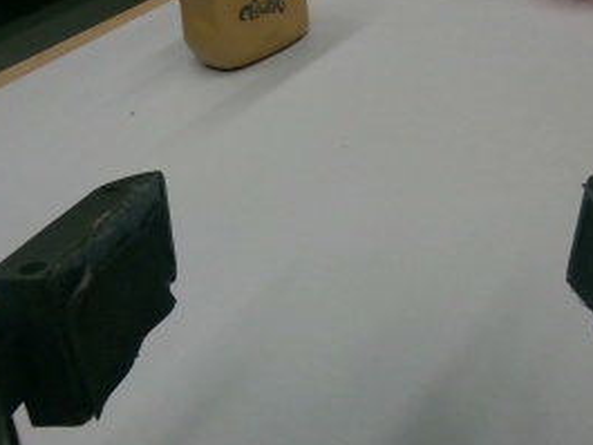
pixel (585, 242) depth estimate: 0.086 meters
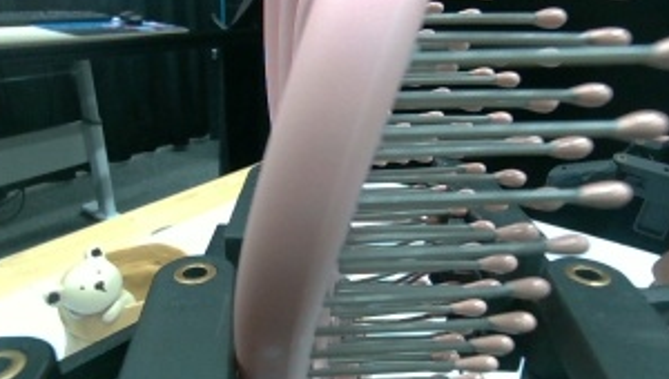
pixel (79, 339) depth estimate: 0.247 meters
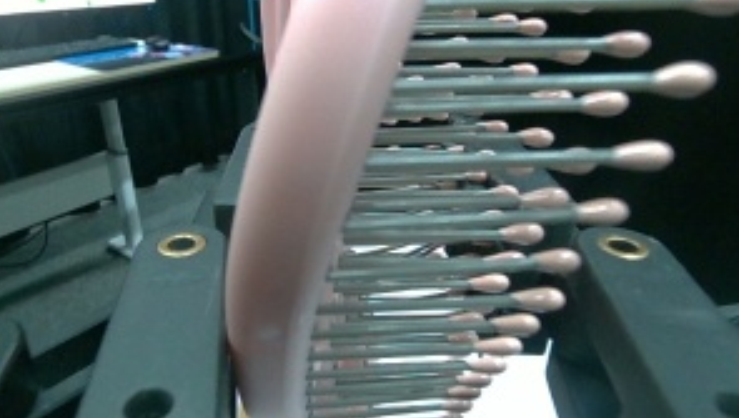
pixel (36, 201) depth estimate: 1.562 meters
